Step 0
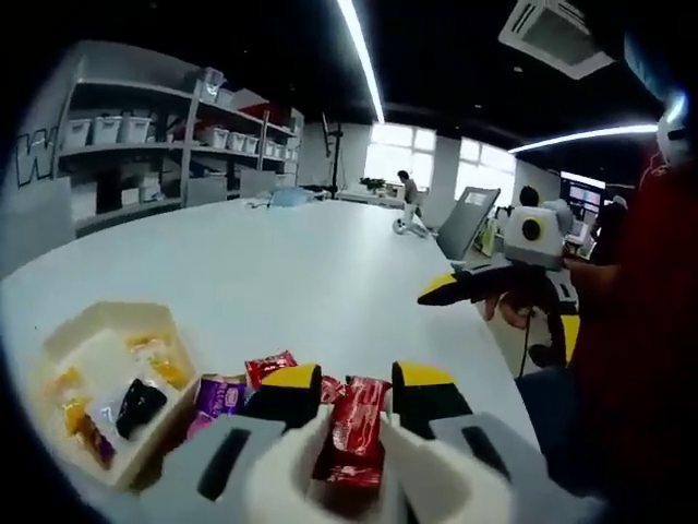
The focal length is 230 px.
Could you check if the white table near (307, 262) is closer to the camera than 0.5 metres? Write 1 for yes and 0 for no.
1
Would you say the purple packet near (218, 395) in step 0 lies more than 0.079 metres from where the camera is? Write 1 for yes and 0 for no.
1
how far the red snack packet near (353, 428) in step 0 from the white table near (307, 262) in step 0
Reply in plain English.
The white table near (307, 262) in step 0 lies at a distance from the red snack packet near (353, 428) in step 0 of about 0.36 metres.
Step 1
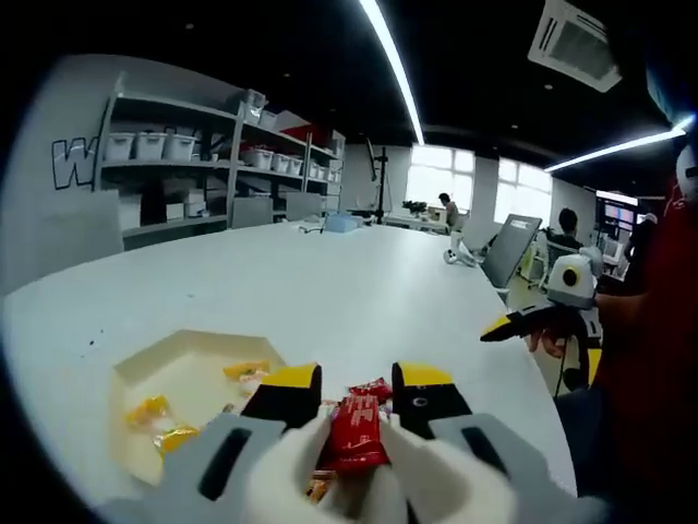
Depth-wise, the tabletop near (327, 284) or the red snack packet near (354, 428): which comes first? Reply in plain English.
Between the tabletop near (327, 284) and the red snack packet near (354, 428), the lens is nearest to the red snack packet.
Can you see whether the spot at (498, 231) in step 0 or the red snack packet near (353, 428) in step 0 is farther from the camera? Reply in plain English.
Comparing the red snack packet near (353, 428) in step 0 and the spot at (498, 231) in step 0, the more distant object is the spot at (498, 231) in step 0.
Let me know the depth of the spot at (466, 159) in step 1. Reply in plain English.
The camera depth at the spot at (466, 159) in step 1 is 4.77 metres.
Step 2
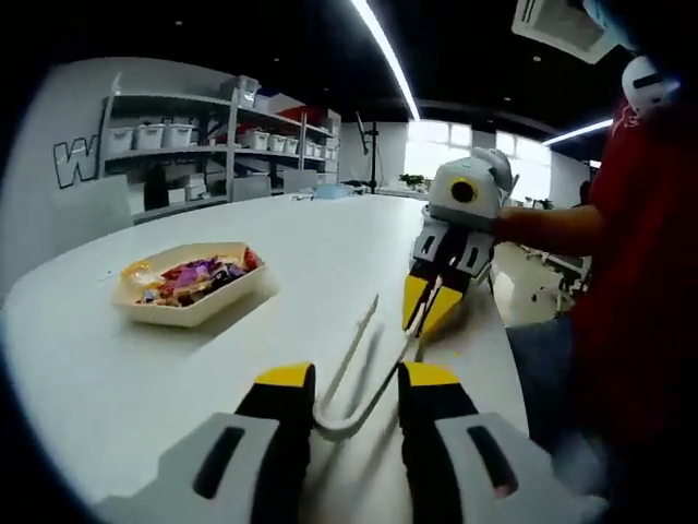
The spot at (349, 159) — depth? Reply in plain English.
The camera depth at the spot at (349, 159) is 5.35 metres.
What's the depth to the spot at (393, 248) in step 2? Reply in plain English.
The spot at (393, 248) in step 2 is at a depth of 0.45 metres.
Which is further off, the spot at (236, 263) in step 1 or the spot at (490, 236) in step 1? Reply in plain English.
Between the spot at (236, 263) in step 1 and the spot at (490, 236) in step 1, the object deeper in the scene is the spot at (490, 236) in step 1.
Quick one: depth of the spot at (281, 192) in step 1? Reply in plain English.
Seen from the camera, the spot at (281, 192) in step 1 lies at a depth of 3.64 metres.
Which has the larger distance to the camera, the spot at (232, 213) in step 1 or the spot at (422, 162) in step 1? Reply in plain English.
Of the pair the spot at (232, 213) in step 1 and the spot at (422, 162) in step 1, the one farther out is the spot at (422, 162) in step 1.
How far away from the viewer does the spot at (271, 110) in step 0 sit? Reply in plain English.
From where the picture was taken, the spot at (271, 110) in step 0 is about 3.55 metres away.
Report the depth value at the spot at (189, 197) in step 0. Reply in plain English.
The camera depth at the spot at (189, 197) in step 0 is 1.85 metres.
